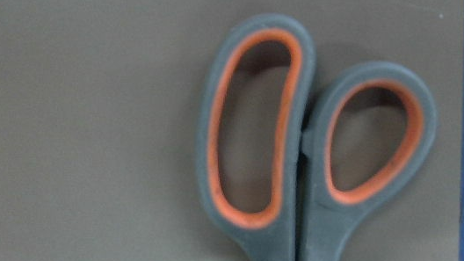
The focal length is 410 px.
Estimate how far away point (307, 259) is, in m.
0.143
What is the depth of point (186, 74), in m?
0.136
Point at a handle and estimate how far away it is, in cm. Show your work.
Position in the image: (264, 233)
Edge pixels: (196, 159), (295, 168)
Apparent size = sqrt((295 - 196)**2 + (168 - 159)**2) = 99 px
Real size ~ 3.4 cm
Distance = focal length * real size / apparent size = 410 * 3.4 / 99 = 14.1 cm
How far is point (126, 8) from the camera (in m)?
0.131
